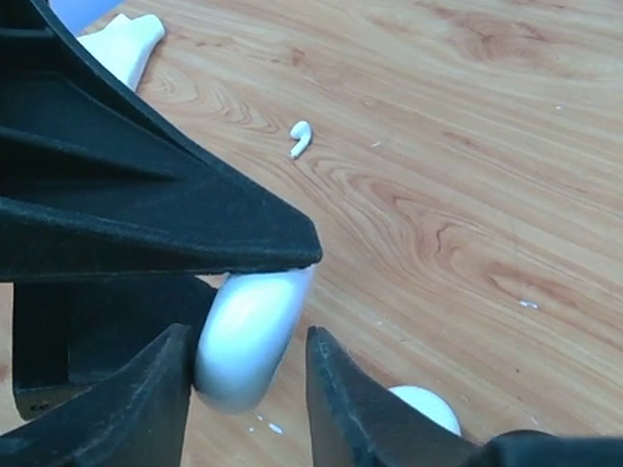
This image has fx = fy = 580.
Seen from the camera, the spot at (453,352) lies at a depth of 309mm.
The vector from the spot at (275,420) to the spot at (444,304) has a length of 114mm.
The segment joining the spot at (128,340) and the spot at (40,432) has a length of 90mm.
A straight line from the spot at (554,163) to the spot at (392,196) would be 103mm long.
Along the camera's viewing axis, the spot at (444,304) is 329mm out.
